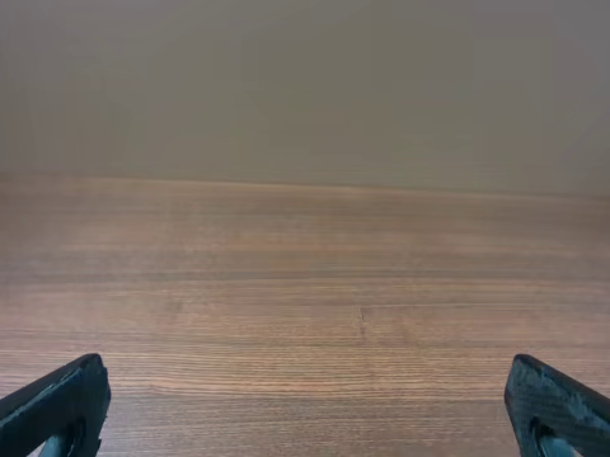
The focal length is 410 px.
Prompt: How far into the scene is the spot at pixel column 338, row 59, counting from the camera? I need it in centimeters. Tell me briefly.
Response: 54.0 cm or so.

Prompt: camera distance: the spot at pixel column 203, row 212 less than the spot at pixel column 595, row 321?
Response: No.

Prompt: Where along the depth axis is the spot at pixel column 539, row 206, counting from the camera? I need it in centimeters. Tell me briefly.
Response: About 60.7 cm.

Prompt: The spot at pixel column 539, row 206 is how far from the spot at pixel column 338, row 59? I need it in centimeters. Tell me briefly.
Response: Looks like 36.6 cm.

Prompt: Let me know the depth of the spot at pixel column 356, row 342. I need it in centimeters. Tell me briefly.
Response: About 34.4 cm.

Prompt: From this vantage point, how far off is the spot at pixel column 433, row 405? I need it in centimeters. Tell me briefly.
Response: Roughly 29.4 cm.

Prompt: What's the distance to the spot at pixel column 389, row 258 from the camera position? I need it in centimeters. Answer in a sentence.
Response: The depth is 45.9 cm.

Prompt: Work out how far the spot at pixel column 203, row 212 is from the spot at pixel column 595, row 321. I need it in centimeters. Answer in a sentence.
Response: They're about 44.4 cm apart.

